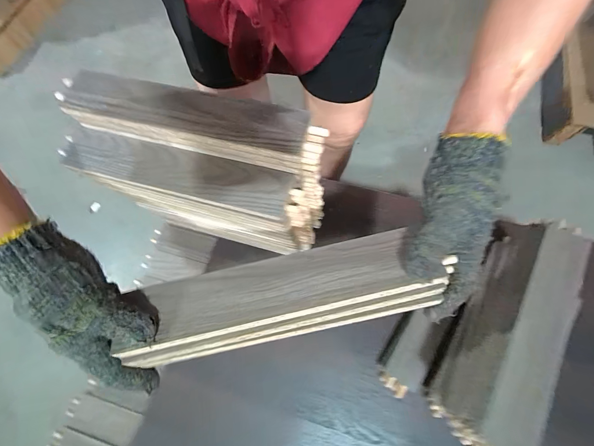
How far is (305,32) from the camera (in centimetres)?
39.7

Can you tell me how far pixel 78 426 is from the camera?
476 millimetres

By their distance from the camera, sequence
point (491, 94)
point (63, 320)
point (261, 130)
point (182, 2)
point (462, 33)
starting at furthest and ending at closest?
point (462, 33), point (182, 2), point (261, 130), point (491, 94), point (63, 320)

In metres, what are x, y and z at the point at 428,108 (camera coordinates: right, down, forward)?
(0.705, -0.611, 1.489)

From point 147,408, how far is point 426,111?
1.67 m

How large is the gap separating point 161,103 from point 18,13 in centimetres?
192.9

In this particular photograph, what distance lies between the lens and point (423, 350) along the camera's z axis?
1.527 feet

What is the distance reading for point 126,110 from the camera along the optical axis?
31.5cm

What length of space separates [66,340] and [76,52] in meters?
1.94

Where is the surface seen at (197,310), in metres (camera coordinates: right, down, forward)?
(-0.087, 0.077, 0.245)

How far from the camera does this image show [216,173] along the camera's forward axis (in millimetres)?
327

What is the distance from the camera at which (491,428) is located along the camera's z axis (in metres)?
0.31

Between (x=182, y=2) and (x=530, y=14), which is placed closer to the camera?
(x=530, y=14)

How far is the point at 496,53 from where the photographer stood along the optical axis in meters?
0.23

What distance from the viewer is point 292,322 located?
0.800ft

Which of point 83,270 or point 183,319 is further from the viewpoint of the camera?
point 183,319

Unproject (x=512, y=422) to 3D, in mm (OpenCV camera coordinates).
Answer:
(236, 219, 306)

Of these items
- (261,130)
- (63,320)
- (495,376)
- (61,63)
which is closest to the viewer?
(63,320)

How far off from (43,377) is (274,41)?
171.5cm

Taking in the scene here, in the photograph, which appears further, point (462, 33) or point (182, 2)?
point (462, 33)

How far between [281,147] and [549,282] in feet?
1.23

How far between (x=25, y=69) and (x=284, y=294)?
6.454 ft

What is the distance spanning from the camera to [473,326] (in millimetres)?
454
